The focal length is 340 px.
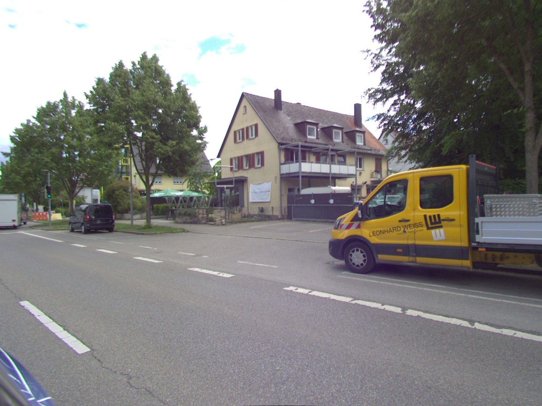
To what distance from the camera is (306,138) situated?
102ft

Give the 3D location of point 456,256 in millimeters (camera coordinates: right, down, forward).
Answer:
(3293, 929, 5883)

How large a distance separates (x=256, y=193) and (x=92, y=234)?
14186 mm

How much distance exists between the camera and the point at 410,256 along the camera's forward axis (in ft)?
21.1

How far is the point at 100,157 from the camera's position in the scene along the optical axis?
32010 mm

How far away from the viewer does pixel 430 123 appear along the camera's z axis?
47.4 feet

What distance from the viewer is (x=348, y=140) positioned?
117 ft

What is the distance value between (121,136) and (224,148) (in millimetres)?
18922

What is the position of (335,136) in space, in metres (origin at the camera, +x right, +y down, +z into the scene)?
(6.70, -6.72, 34.83)

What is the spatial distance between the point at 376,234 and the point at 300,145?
20.3 metres

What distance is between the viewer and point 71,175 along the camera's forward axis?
31.1 m

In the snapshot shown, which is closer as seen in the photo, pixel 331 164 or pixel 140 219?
pixel 331 164

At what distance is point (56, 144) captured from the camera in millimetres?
30245

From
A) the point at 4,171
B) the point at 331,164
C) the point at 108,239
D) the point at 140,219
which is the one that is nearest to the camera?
the point at 108,239

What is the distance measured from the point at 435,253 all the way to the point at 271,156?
2401 cm

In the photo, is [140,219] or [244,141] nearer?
[244,141]

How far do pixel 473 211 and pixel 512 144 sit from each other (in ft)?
24.3

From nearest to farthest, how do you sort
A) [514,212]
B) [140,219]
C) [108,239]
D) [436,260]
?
1. [514,212]
2. [436,260]
3. [108,239]
4. [140,219]

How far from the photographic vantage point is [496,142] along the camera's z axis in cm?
1110

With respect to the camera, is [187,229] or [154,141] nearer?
[154,141]

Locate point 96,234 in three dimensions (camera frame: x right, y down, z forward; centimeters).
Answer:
(-1073, 188, 2131)

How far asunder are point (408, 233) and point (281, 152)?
23.0 meters

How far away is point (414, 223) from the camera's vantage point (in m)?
6.36
